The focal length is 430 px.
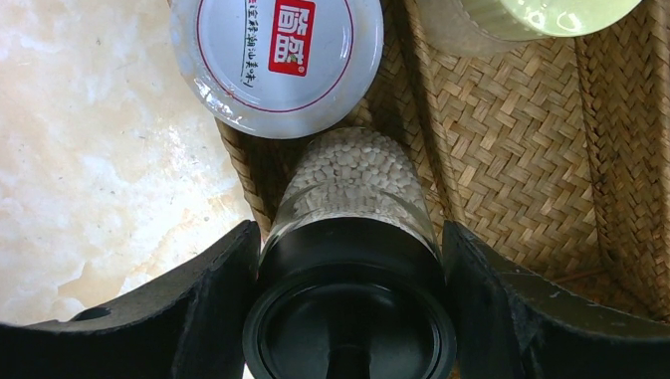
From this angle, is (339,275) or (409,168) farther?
(409,168)

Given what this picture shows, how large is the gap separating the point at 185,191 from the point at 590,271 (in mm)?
239

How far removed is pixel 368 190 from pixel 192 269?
67 millimetres

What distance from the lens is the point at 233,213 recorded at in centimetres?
24.7

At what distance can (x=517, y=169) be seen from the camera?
231mm

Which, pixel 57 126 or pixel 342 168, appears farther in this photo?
pixel 57 126

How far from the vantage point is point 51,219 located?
251 mm

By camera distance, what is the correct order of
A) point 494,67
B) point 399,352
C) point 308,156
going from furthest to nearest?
point 494,67 → point 308,156 → point 399,352

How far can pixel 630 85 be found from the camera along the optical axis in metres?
0.176

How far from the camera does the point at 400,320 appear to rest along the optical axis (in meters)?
0.114

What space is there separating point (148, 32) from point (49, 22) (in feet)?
0.162

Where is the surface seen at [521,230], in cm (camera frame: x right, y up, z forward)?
(10.7, -2.3, 24.3)

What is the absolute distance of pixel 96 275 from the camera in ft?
0.860

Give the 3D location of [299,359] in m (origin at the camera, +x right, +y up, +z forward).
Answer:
(-0.010, -0.046, 0.118)

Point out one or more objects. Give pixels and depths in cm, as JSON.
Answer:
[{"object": "white-lidded jar", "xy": [275, 32], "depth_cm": 12.1}]

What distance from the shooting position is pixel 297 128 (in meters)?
0.130

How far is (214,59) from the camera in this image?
4.87 inches

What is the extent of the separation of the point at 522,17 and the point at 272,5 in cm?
6.7
